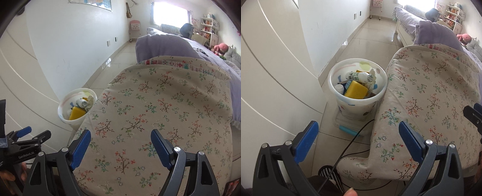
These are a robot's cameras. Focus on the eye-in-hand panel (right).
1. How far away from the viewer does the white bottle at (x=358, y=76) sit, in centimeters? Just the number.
32
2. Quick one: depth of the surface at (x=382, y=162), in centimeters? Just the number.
16
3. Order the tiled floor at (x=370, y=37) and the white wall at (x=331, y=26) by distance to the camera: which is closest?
white wall
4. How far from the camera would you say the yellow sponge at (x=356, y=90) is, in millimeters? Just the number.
307
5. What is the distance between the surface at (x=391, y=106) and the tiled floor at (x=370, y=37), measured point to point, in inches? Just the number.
51
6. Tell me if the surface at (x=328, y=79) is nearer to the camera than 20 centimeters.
No
